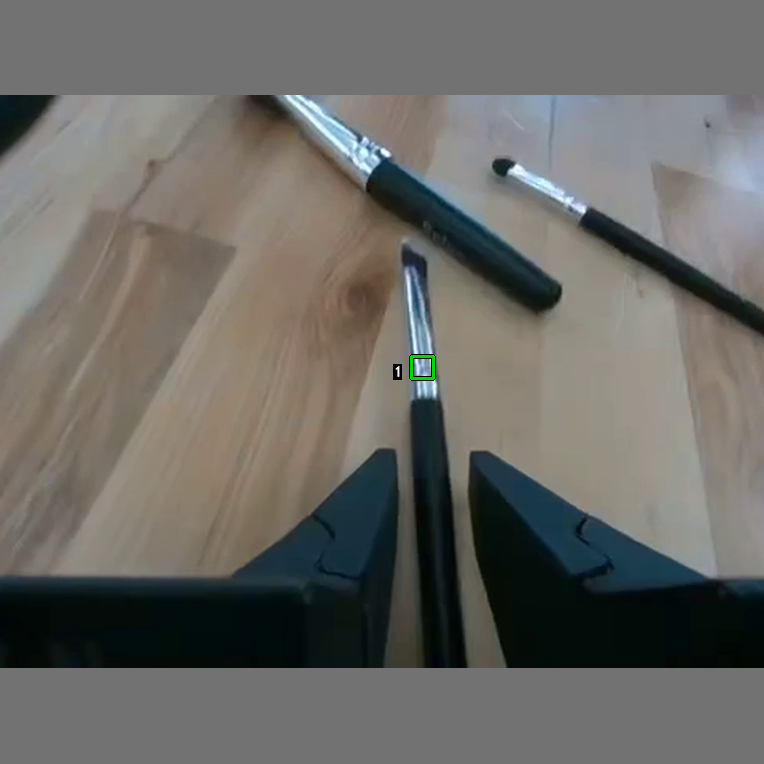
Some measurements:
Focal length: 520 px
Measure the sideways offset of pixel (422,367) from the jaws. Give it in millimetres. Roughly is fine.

Left by 2 mm

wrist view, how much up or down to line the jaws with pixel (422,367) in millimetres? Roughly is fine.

Up by 16 mm

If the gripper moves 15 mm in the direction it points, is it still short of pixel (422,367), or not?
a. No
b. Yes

b.

